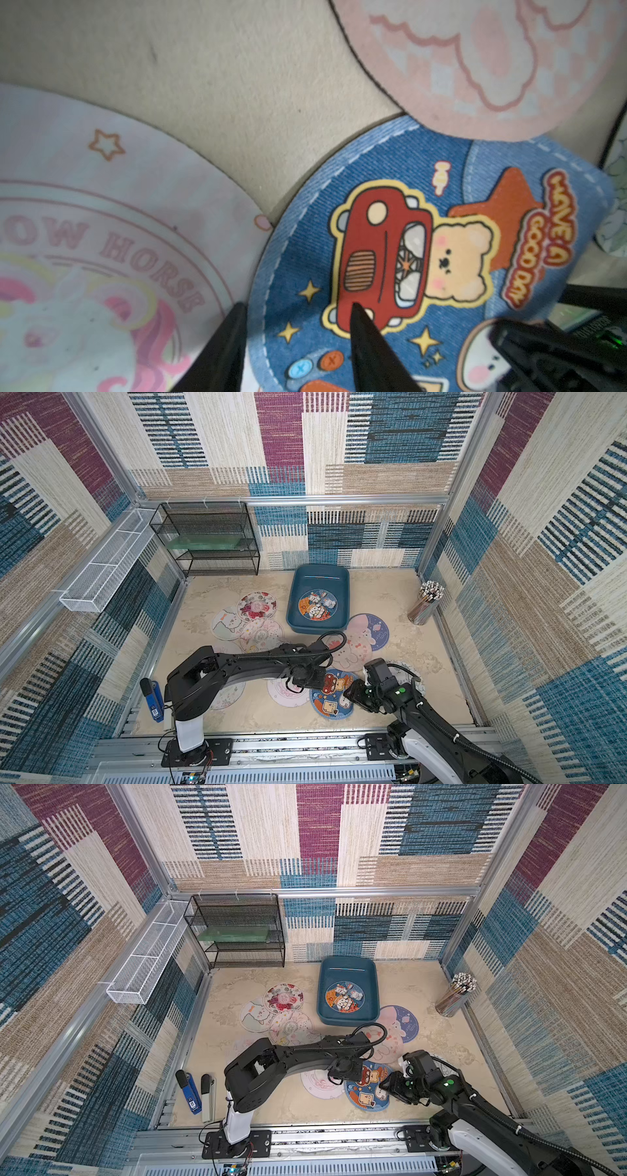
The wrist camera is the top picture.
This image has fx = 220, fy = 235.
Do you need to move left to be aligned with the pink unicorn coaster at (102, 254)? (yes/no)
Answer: Yes
